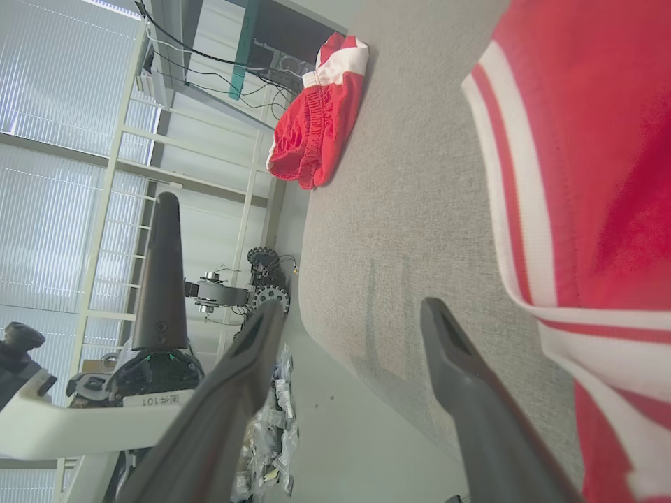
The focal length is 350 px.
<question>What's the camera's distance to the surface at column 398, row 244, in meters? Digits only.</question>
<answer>0.22</answer>
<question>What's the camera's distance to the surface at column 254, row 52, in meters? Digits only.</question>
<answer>1.25</answer>
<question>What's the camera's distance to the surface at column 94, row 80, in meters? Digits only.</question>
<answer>1.97</answer>
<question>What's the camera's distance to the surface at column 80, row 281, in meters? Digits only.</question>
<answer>2.06</answer>
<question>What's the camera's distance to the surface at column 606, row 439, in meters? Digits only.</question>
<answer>0.09</answer>
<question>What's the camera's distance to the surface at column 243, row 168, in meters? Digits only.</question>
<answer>2.35</answer>
